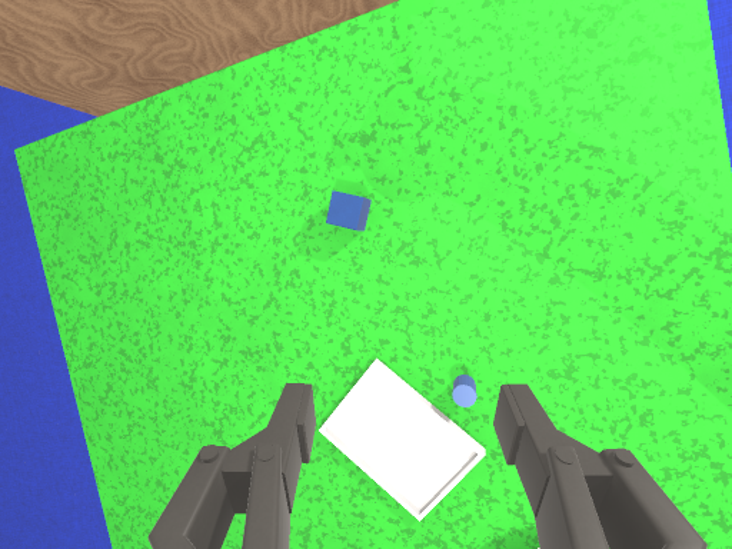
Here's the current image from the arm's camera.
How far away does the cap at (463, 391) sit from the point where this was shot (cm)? Around 34 centimetres.
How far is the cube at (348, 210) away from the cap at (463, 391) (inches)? approx 8 inches
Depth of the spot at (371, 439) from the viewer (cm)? About 40 centimetres from the camera.
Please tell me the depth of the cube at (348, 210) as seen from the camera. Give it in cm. Close to 35 centimetres.
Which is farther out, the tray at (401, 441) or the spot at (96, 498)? It would be the spot at (96, 498).
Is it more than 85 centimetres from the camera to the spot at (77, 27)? No.
